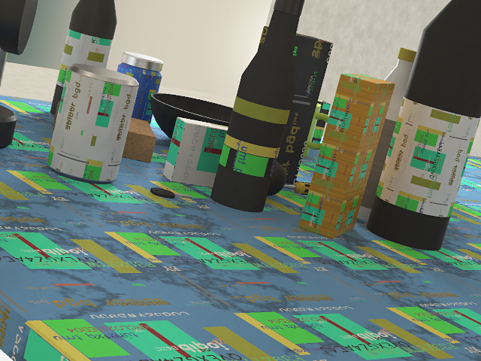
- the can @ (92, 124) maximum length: 12 centimeters
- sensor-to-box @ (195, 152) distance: 118 centimeters
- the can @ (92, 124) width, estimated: 7 centimeters
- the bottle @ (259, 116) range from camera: 110 centimeters
